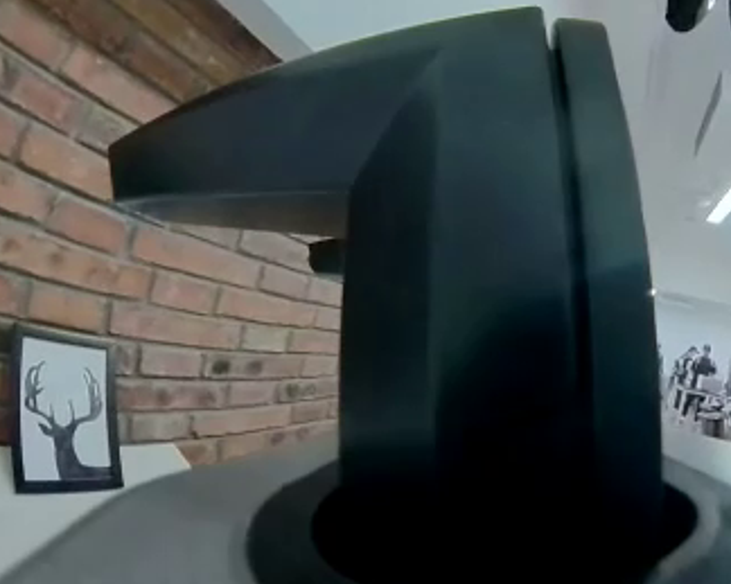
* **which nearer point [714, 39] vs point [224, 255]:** point [224, 255]
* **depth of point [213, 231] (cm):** 59
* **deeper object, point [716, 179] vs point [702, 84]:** point [716, 179]
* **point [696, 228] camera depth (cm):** 261
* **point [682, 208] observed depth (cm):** 253
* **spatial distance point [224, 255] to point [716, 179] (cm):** 368
